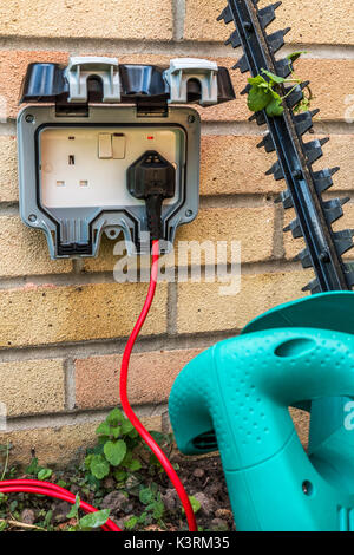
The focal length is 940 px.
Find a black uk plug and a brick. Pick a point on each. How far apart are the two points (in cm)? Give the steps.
Black uk plug: at (152, 187), depth ~ 87.9 cm
Brick: at (237, 306), depth ~ 99.4 cm
Difference in the image plane ~ 14.4 cm
Depth difference = 99.4 - 87.9 = 11.5 cm
Total distance = sqrt(difference in the image plane**2 + depth difference**2) = sqrt(14.4**2 + 11.5**2) = 18.4 cm
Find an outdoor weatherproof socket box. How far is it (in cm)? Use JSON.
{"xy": [110, 145], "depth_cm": 88.5}
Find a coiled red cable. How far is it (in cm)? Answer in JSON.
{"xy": [128, 406], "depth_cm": 91.0}
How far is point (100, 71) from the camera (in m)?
0.81
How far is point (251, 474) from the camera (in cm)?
71.2
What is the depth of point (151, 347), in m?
0.98
